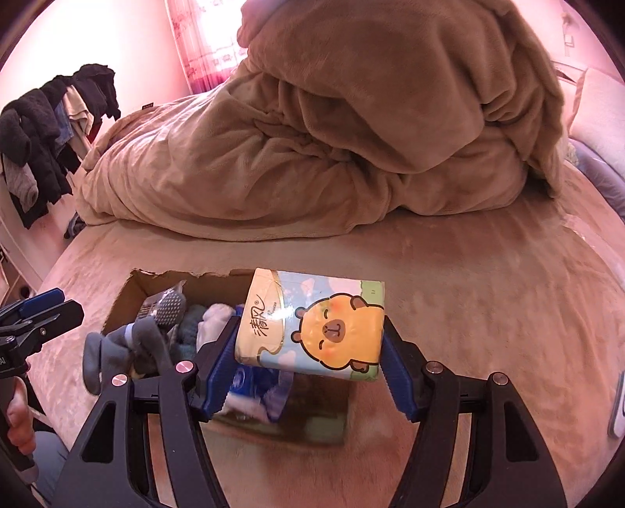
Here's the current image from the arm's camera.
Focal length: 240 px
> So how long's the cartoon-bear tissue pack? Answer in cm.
about 6.1 centimetres
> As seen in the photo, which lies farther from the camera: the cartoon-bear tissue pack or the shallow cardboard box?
the shallow cardboard box
